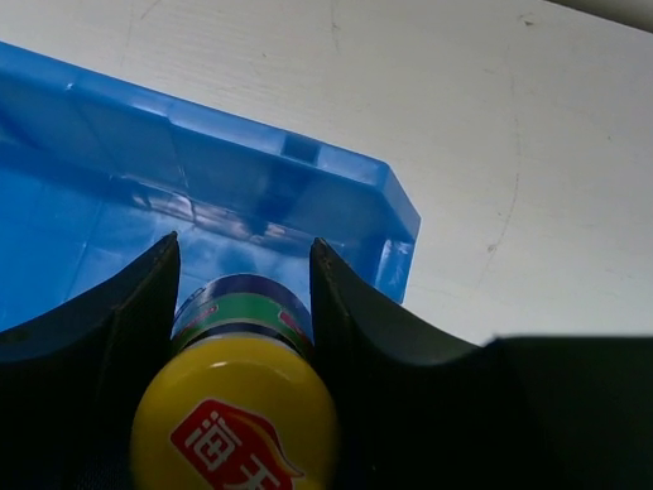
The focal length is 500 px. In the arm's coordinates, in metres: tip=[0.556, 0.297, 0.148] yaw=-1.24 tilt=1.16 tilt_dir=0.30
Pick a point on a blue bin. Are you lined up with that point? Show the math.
Blue bin: pixel (22, 173)
Going straight down, the gripper lands at: (234, 286)
Gap right in the picture: about -0.118 m
Gap up in the picture: about 0.059 m
Picture right, in the arm's axes = (cos(yaw), sin(yaw)) = (cos(-1.24), sin(-1.24)) = (0.325, -0.946)
Picture up, in the arm's axes = (-sin(yaw), cos(yaw)) = (0.946, 0.325)
Move = gap right * picture right + gap up * picture up = -0.118 * (0.325, -0.946) + 0.059 * (0.946, 0.325) = (0.017, 0.131) m
Goal = tip + move = (0.556, 0.297) + (0.017, 0.131) = (0.573, 0.428) m
Length of the move = sqrt(0.017^2 + 0.131^2) = 0.132 m
Lined up (within 0.02 m)? 0.132 >= 0.02, so no
